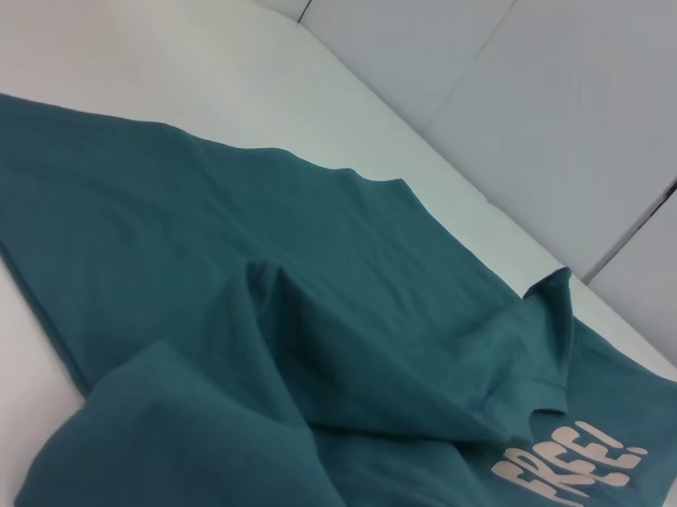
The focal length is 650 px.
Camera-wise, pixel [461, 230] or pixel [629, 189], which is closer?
Pixel [461, 230].
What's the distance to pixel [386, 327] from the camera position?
453 millimetres.
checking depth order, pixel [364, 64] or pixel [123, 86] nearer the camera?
Pixel [123, 86].
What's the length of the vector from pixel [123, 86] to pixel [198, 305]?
274 millimetres.
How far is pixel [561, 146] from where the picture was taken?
1009 millimetres.
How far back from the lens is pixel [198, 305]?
346 millimetres.
